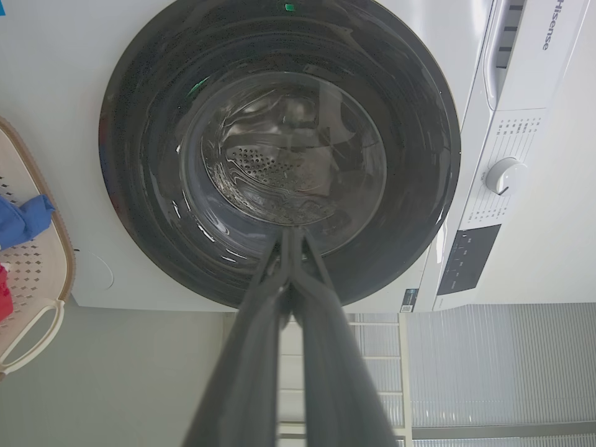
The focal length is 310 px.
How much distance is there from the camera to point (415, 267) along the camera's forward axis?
22.02 inches

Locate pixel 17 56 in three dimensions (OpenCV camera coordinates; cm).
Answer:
(-37.5, -22.3, 38.5)

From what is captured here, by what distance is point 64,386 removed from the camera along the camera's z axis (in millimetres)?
655

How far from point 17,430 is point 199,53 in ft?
2.385

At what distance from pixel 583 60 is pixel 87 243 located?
0.857m

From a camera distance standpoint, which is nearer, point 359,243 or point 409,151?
point 409,151

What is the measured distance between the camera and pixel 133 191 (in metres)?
0.442

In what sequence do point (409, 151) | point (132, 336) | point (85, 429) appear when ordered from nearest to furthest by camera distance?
point (409, 151) < point (85, 429) < point (132, 336)

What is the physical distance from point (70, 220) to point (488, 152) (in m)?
0.694

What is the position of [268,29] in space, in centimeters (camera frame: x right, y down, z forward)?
(-3.4, -22.1, 33.8)

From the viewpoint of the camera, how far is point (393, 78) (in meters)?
0.358

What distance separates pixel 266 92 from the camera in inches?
16.50

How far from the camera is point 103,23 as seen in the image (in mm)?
362

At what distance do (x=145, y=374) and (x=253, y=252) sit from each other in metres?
0.723

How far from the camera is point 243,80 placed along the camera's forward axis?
0.399 meters

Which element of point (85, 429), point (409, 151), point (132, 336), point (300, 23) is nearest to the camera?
point (300, 23)

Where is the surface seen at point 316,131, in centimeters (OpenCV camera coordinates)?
(2.8, -13.9, 45.4)

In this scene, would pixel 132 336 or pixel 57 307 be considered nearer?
pixel 57 307

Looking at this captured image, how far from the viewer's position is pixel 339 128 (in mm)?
441

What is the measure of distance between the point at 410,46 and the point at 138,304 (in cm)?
66.6

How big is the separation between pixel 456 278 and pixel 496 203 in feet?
0.544

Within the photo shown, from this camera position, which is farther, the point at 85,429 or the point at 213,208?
the point at 85,429

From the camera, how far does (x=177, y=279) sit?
0.527 metres
